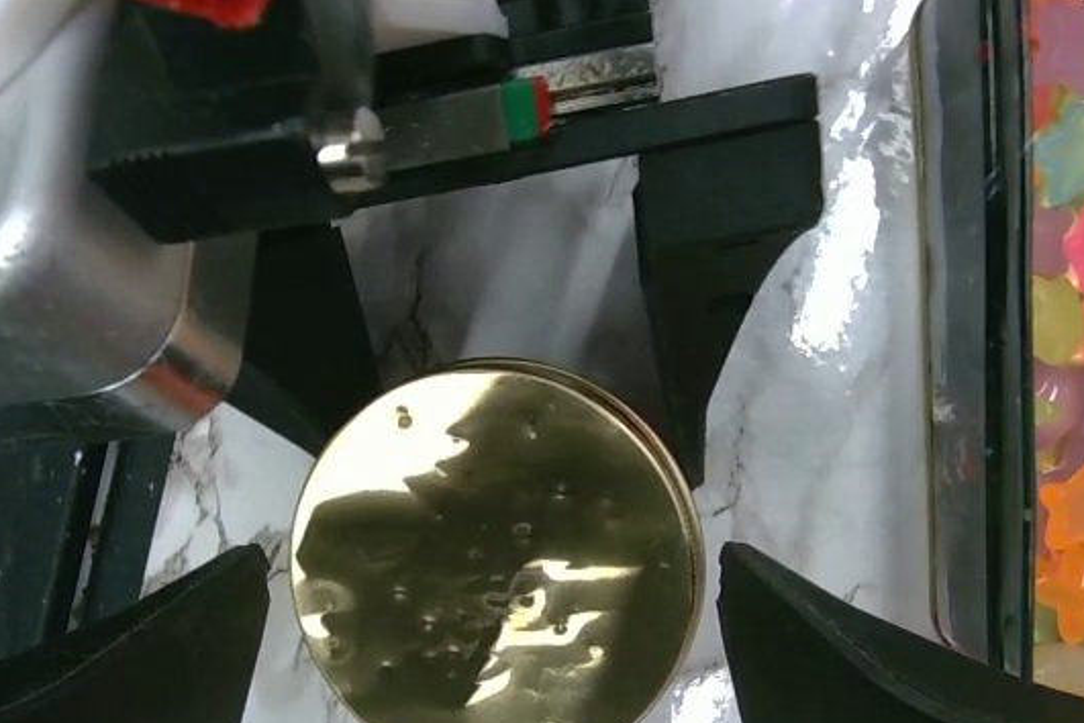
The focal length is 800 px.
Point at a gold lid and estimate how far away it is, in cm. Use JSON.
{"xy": [497, 568], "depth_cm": 15.5}
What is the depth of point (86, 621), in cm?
25.7
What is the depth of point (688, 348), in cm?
14.8
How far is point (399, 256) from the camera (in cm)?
22.2
